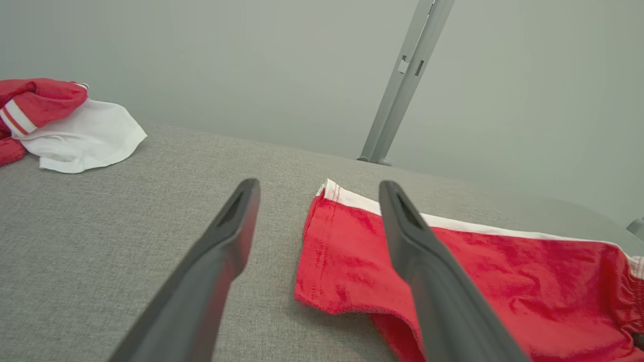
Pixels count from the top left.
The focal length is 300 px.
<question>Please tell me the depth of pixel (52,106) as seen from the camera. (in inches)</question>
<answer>10.4in.</answer>
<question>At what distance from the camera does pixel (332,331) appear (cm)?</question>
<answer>20.5cm.</answer>
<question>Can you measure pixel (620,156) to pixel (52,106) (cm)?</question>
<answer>128.2cm.</answer>
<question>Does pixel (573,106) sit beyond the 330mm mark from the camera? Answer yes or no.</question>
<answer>Yes.</answer>
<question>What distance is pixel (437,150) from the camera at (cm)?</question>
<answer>80.4cm.</answer>
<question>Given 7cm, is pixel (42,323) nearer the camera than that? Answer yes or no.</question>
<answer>No.</answer>
